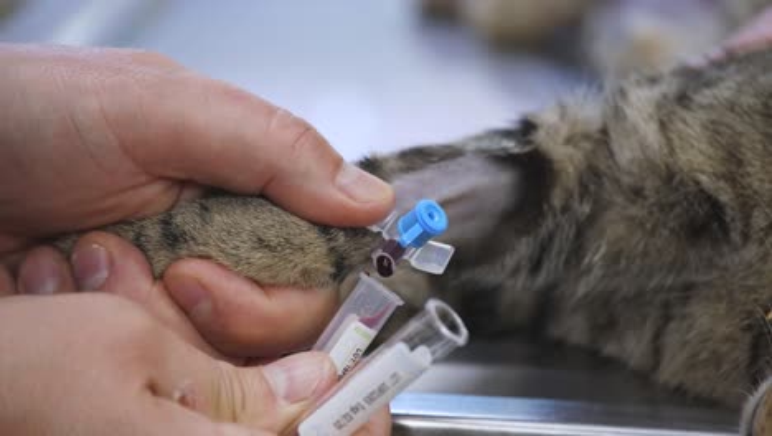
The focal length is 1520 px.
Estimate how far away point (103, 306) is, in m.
0.310
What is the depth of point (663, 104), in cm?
42.5
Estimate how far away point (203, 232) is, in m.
0.380
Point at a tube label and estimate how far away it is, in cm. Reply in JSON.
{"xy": [350, 345], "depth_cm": 34.5}
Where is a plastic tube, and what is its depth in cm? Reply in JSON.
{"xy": [357, 322], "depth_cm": 34.8}
